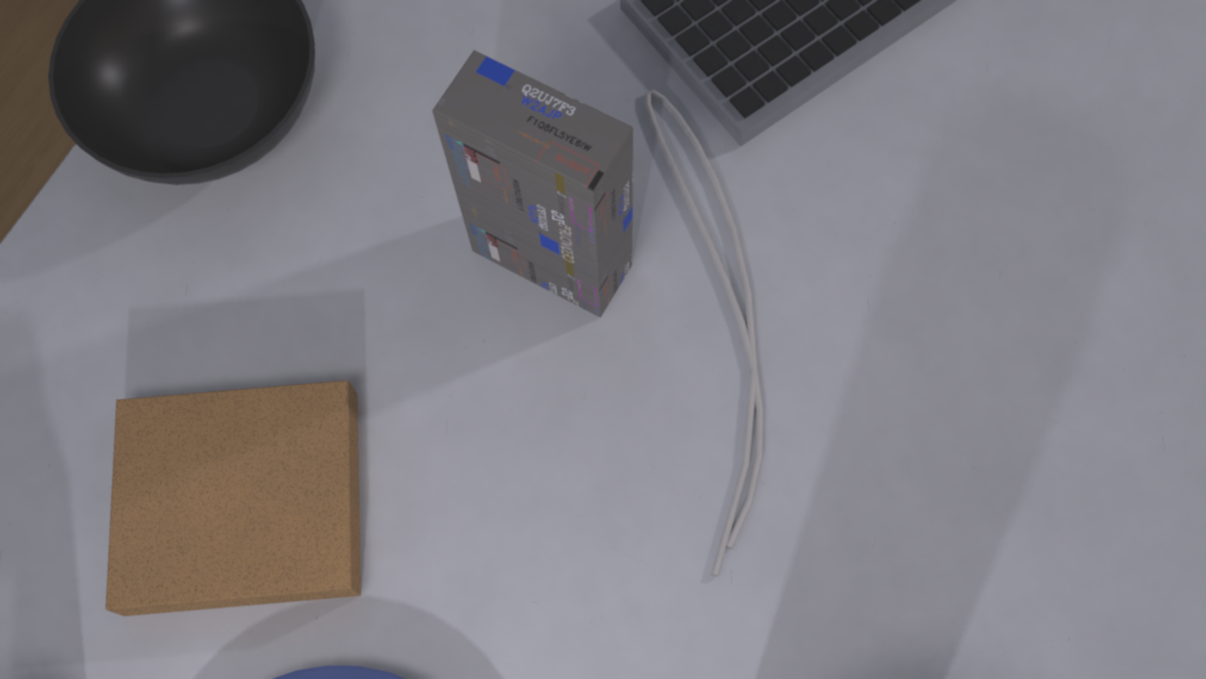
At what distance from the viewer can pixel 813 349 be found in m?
0.763

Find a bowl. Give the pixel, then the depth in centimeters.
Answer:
[181, 83], 83.1 centimeters

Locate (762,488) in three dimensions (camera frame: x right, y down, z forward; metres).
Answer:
(0.093, 0.086, 0.735)

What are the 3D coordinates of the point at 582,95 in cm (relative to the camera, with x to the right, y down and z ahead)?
(-1.3, -16.0, 82.6)

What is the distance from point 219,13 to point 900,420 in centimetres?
51.0

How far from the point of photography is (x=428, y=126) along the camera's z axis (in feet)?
2.692

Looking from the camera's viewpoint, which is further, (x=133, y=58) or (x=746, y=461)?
(x=133, y=58)

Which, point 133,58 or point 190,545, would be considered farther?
point 133,58

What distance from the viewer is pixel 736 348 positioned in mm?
765

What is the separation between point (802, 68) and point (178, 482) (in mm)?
458

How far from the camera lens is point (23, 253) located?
79.5 cm

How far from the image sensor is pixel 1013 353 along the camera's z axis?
0.760 meters

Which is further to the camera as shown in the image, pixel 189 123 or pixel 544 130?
pixel 189 123

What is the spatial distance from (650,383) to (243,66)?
1.132 ft

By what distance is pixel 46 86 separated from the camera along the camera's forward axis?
169.8 cm

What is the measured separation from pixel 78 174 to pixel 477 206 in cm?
28.7

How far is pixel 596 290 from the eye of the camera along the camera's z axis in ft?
2.405

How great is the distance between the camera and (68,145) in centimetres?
166.7
